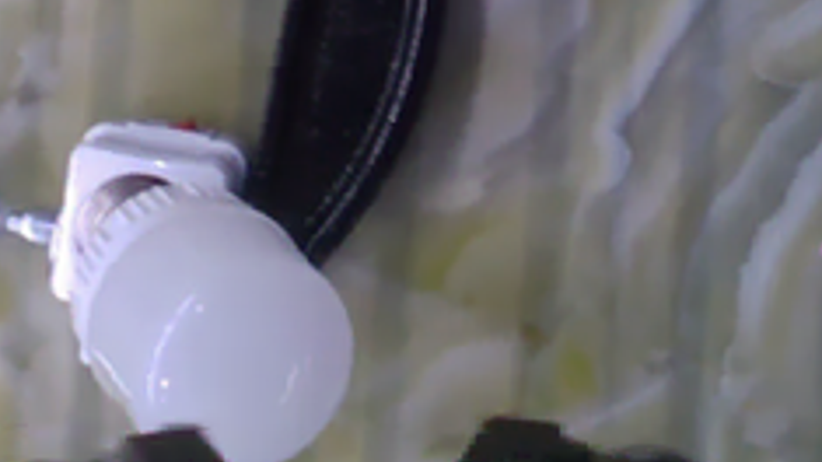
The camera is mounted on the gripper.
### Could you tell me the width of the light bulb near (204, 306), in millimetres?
Roughly 65 millimetres.

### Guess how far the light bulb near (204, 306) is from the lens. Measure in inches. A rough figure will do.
Maybe 12 inches.

